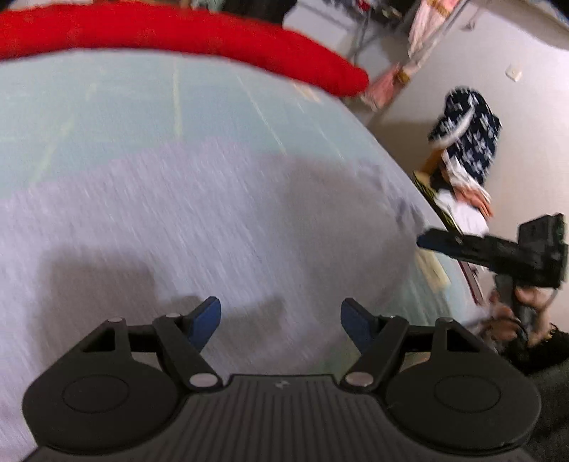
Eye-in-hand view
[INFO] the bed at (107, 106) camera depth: 0.268 m
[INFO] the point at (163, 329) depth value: 0.085 m
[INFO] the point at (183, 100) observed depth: 0.353 m
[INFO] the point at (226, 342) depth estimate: 0.171 m
